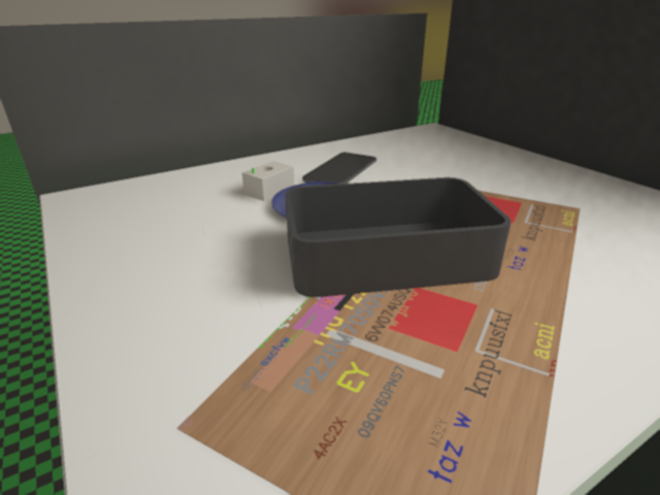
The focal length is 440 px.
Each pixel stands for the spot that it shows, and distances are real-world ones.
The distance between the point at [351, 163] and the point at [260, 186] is 0.204 m.
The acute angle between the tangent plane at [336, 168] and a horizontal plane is 0 deg.
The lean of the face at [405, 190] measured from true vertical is 0 deg.
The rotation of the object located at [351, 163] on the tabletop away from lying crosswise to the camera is 62 deg.
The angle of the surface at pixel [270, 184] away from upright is 0 deg.
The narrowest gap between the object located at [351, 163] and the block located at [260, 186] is 0.028 m.
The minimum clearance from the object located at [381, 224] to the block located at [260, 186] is 0.120 m.
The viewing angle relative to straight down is 60 deg.
